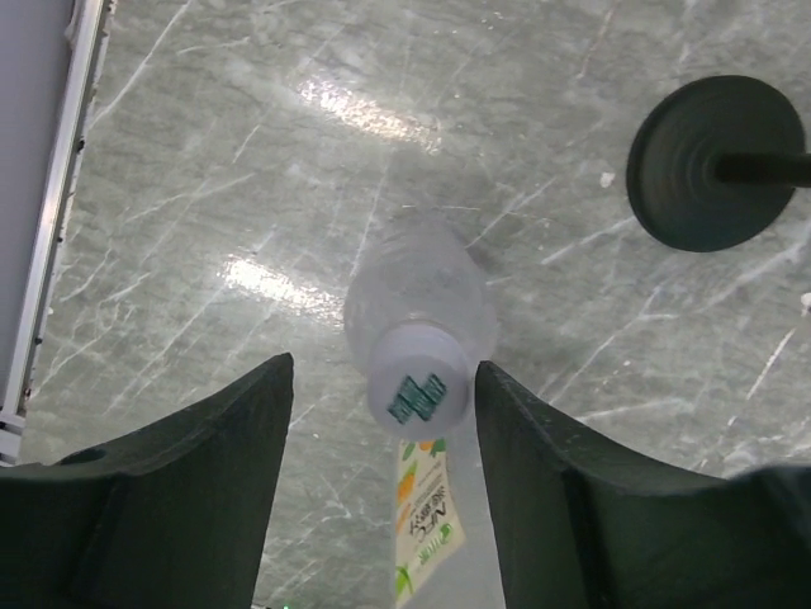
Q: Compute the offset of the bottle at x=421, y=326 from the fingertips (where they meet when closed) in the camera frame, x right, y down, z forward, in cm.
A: (1.1, -1.2, -0.3)
